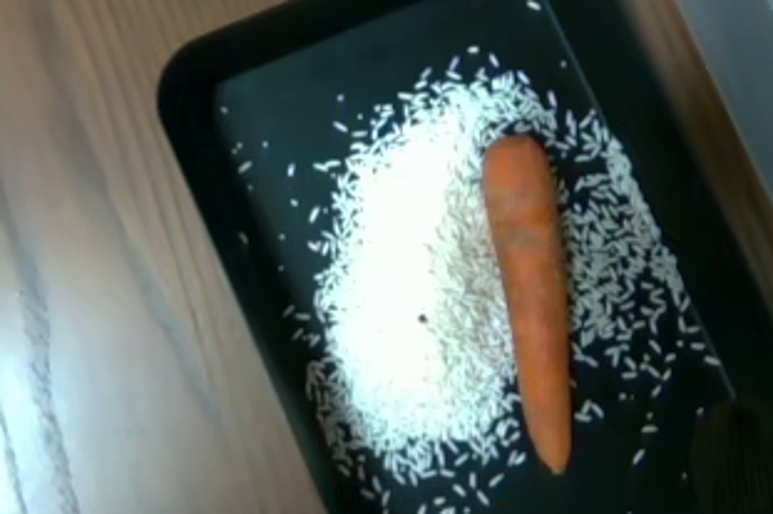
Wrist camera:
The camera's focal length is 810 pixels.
What does the carrot measure across? Roughly is fine.
25 millimeters
Depth estimate for the black tray, please. Roughly is fine.
346 millimeters
Say how far the carrot at pixel (523, 296) is from the black tray at pixel (257, 172). Roughly is fine.
121 millimeters
Length of the carrot? Roughly is fine.
141 millimeters
Please report the distance between the lens and the carrot. Roughly is fine.
326 millimeters
